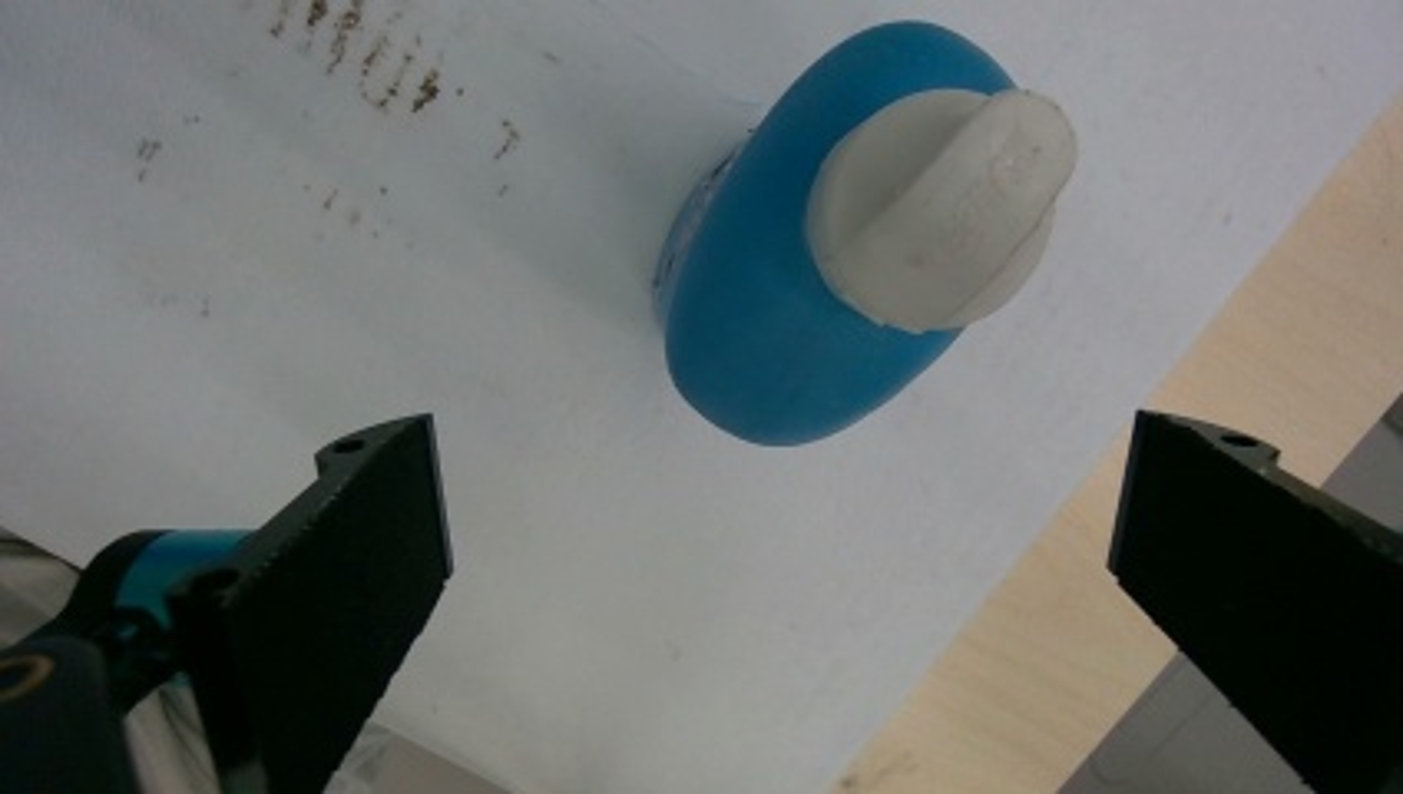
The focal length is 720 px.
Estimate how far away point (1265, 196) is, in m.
0.300
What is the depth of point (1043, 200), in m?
0.090
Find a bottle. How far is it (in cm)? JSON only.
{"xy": [858, 236], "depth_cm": 9.6}
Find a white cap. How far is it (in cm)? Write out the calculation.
Position in the image: (941, 180)
Opposite edges: (890, 323), (974, 93)
Span in the image = √((974 − 890)² + (323 − 93)²) = 245 px
Actual span ≈ 3.1 cm
Depth = focal length × actual span / span in the image = 720 × 3.1 / 245 = 9.1 cm
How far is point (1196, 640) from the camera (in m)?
0.084
